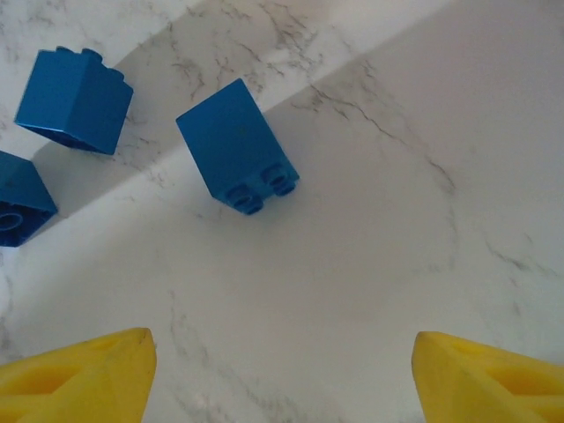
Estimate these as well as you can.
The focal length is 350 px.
**Question:** Advance the TCP 4 cm along its approach direction: would it remain short of the darker blue lego at column 26, row 203? True or false?
**Answer:** True.

**Question:** sideways offset the blue lego brick at column 77, row 99 vs gripper
[cm]
**Answer:** 9.4 cm left.

**Question:** How far does the darker blue lego at column 26, row 203 sit to either side of the jaws, in cm?
**Answer:** 12.6 cm left.

**Question:** How far must you still advance to be level with the blue lego brick at column 77, row 99, in cm?
**Answer:** 9.2 cm.

**Question:** How much do I need to move up or down, in my own frame, to center the gripper on the blue lego brick at column 77, row 99, in cm?
**Answer:** 5.4 cm up.

